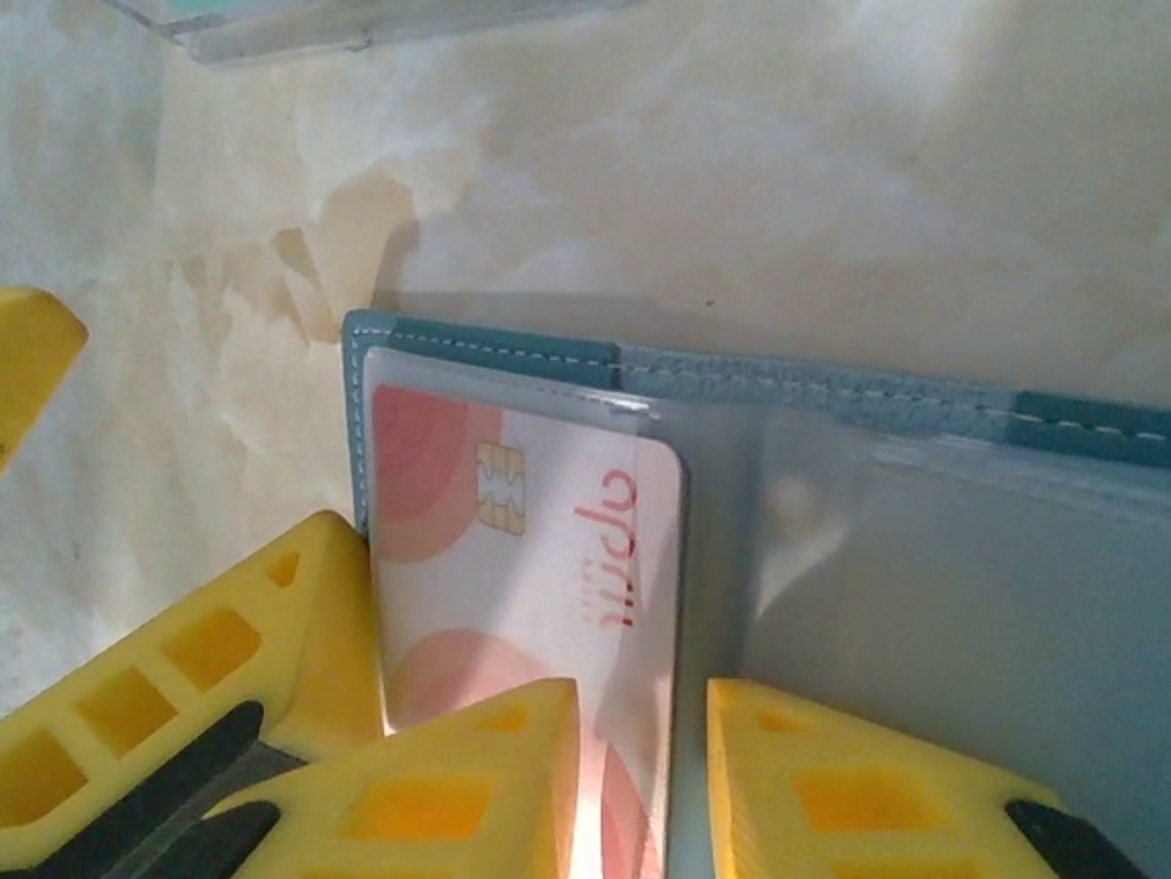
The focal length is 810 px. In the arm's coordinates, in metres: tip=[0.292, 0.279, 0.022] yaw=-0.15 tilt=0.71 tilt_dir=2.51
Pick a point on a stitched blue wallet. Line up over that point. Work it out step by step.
Stitched blue wallet: pixel (1131, 438)
Spot straight below the gripper: (649, 716)
Offset right in the image: about 0.045 m
Offset up in the image: about 0.036 m
Image right, in the arm's axes = (cos(yaw), sin(yaw)) = (cos(-0.15), sin(-0.15)) = (0.989, -0.149)
Image up, in the arm's axes = (-sin(yaw), cos(yaw)) = (0.149, 0.989)
Move = offset right * image right + offset up * image up = 0.045 * (0.989, -0.149) + 0.036 * (0.149, 0.989) = (0.050, 0.029) m
New position = tip + move = (0.292, 0.279) + (0.050, 0.029) = (0.342, 0.308) m
Distance to move = sqrt(0.050^2 + 0.029^2) = 0.058 m
Lined up before the move (within 0.02 m)? 0.058 >= 0.02, so no
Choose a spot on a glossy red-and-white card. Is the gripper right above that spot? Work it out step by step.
Glossy red-and-white card: pixel (528, 550)
Spot straight below the gripper: (649, 716)
Offset right in the image: about -0.018 m
Offset up in the image: about 0.018 m
Image right, in the arm's axes = (cos(yaw), sin(yaw)) = (cos(-0.15), sin(-0.15)) = (0.989, -0.149)
Image up, in the arm's axes = (-sin(yaw), cos(yaw)) = (0.149, 0.989)
Move = offset right * image right + offset up * image up = -0.018 * (0.989, -0.149) + 0.018 * (0.149, 0.989) = (-0.015, 0.020) m
New position = tip + move = (0.292, 0.279) + (-0.015, 0.020) = (0.277, 0.299) m
Distance to move = sqrt((-0.015)^2 + 0.020^2) = 0.025 m
Lined up (within 0.02 m)? 0.025 >= 0.02, so no
